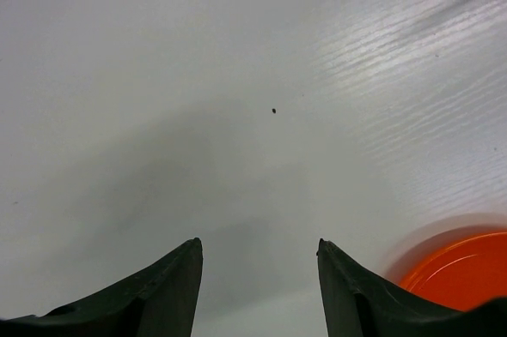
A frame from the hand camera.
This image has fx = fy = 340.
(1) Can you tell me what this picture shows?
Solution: Two dark gripper fingers are open above a pale, mostly bare surface with a few tiny dark specks, and part of a round, shiny orange-red object shows at the lower right.
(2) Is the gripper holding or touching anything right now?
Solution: No, its fingers are open and there is nothing between them.
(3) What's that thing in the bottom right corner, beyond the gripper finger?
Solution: It's part of a shiny orange-red object with a curved rim, perhaps a plate, bowl or lid.
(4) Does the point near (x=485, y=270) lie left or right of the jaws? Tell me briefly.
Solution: For the point near (x=485, y=270), it's right.
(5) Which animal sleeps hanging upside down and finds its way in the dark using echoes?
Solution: A bat
